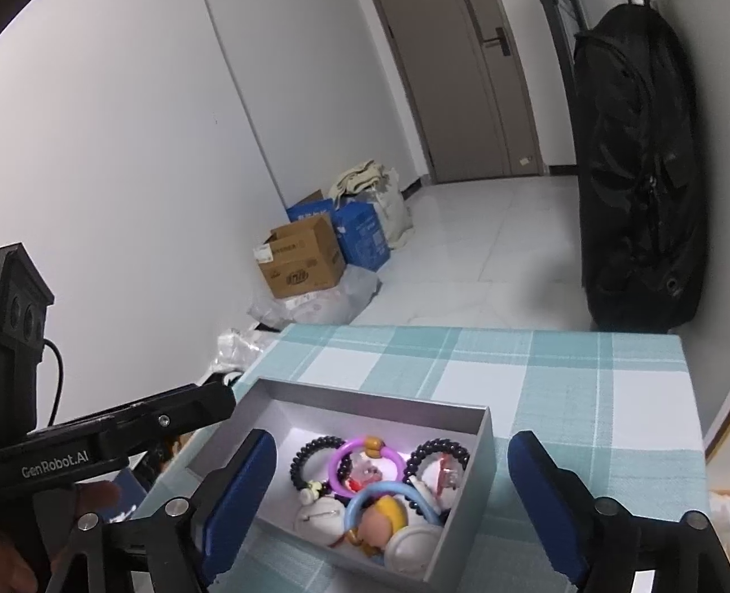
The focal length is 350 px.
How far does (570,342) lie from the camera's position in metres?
0.26

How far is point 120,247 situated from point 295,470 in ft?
3.19

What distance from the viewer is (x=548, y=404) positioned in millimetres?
219

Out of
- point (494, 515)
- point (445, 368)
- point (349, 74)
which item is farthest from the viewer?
point (349, 74)

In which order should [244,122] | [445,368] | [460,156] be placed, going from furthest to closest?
1. [460,156]
2. [244,122]
3. [445,368]

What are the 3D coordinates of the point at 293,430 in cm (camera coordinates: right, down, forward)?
(-6.4, 11.5, 28.3)

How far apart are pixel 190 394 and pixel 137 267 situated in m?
1.00

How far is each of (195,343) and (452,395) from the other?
1.05 m

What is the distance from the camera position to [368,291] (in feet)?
4.20

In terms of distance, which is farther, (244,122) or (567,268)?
(244,122)

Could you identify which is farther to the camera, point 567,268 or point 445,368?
point 567,268

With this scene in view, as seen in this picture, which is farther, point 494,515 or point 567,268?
point 567,268

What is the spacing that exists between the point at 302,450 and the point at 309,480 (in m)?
0.03

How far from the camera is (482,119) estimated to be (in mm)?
2069

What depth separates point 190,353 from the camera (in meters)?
1.06

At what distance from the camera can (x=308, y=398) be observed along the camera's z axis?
243mm

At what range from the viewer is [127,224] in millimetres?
875

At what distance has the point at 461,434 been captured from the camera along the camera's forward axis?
185 millimetres

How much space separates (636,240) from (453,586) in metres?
0.38

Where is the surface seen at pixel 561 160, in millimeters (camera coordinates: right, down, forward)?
(1282, -959, 1945)

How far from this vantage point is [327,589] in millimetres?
153

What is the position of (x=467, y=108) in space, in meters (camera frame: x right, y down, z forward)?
(0.667, -1.312, 2.069)

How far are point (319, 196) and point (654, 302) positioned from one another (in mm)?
1475
